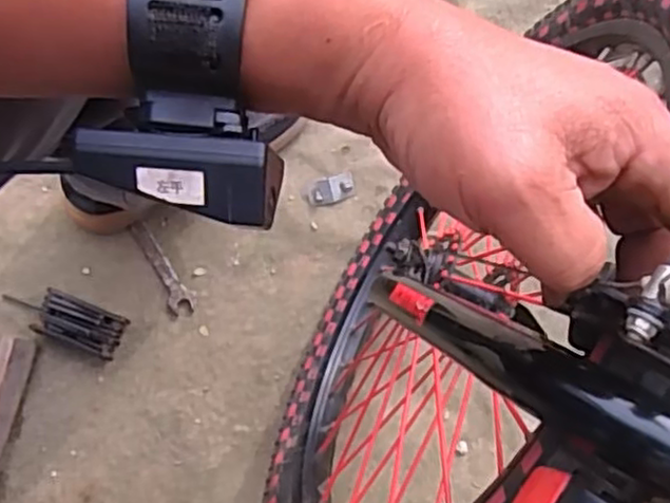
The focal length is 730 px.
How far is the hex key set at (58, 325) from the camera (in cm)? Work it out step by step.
Endpoints: (3, 295), (121, 342)
True size ≈ 12.9 cm
Size in the image = √((121 − 3)² + (342 − 295)²) = 127 px
Depth = focal length × true size / size in the image = 730 × 12.9 / 127 = 74.1 cm
